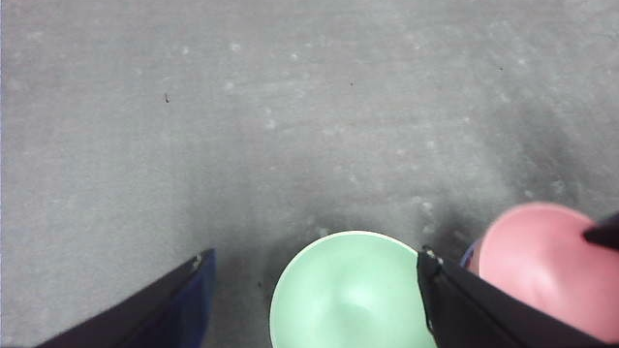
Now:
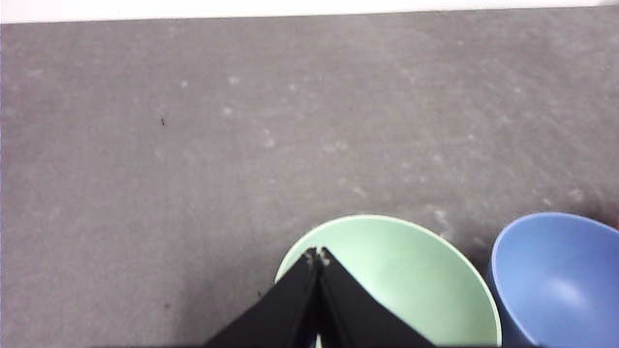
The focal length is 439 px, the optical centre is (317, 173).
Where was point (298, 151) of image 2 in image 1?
[298, 134]
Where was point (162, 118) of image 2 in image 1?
[165, 94]
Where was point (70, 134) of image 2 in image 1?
[77, 111]
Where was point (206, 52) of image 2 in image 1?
[207, 10]
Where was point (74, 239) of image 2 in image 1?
[92, 229]
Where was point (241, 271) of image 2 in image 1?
[243, 263]
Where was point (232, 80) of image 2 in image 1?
[233, 47]
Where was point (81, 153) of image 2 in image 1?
[91, 134]
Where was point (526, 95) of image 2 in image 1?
[529, 68]
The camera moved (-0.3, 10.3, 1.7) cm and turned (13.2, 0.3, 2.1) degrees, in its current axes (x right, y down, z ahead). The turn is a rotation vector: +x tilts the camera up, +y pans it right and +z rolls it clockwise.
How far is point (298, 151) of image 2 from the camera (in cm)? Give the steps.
Match in image 1: (298, 134)
Lens distortion: small
Corrected for the turn = (298, 134) rotated by (-13.2, -0.3, -2.1) degrees = (296, 236)
Parallax in y = 236 - 151 = 85 px
Pixels from centre = 236 - 173 = 63 px
Depth = (focal length * move down - pixels from centre * move ahead) / parallax = (439 * 10.3 - 63 * 1.7) / 85 = (4521.7 - 107.1) / 85 = 4414.6 / 85 = 51.9 cm
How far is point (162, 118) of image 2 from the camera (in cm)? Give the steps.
Match in image 1: (165, 94)
Lens distortion: small
Corrected for the turn = (165, 94) rotated by (-13.2, -0.3, -2.1) degrees = (164, 202)
Parallax in y = 202 - 118 = 84 px
Pixels from centre = 202 - 173 = 29 px
Depth = (focal length * move down - pixels from centre * move ahead) / parallax = (439 * 10.3 - 29 * 1.7) / 84 = (4521.7 - 49.3) / 84 = 4472.4 / 84 = 53.2 cm
